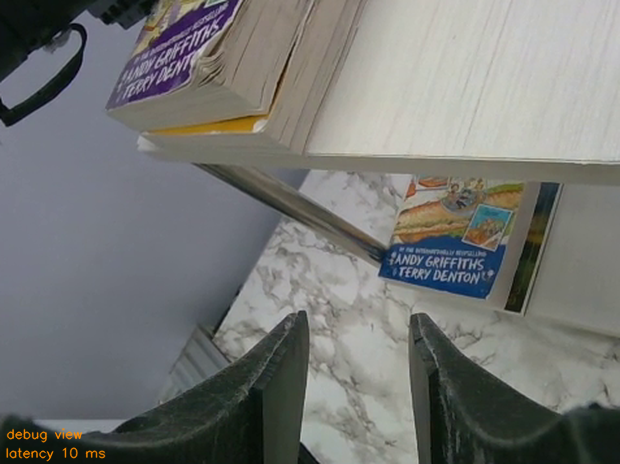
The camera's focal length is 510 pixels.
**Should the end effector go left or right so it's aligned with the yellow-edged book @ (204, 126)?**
left

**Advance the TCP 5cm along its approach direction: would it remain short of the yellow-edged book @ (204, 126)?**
yes

